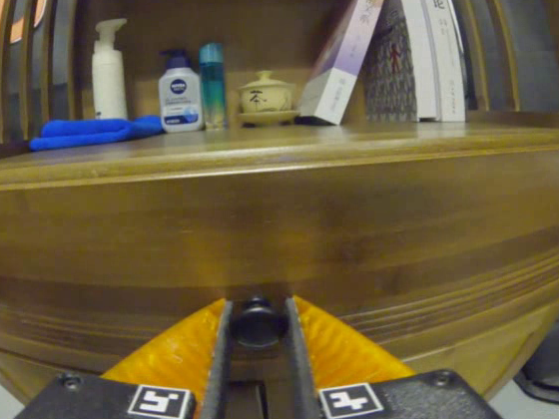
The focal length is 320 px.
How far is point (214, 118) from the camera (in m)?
0.446
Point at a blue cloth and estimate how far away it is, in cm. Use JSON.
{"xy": [67, 134], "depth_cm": 32.9}
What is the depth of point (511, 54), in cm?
21.5
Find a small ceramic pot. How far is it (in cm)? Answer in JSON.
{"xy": [267, 94], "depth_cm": 39.5}
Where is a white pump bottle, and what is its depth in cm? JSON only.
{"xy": [107, 59], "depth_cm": 37.6}
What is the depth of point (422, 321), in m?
0.142
